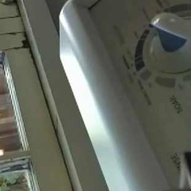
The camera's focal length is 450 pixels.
In three-dimensional space, how far apart are the surface at x=178, y=99 and the surface at x=60, y=64? 406 mm
What is the depth value of the surface at x=154, y=166? 356 mm
What's the depth of the surface at x=161, y=24 in this frame? 392 mm
Quick sanity check: the surface at x=60, y=64 more than 400 mm out from the camera? (yes/no) yes
Are the camera and the surface at x=188, y=113 separated by more than 620 mm? (yes/no) no
how far is the surface at x=142, y=166 from the surface at x=154, y=166 in real life 9 mm
Estimate the camera's range to the surface at x=178, y=99. 385 mm
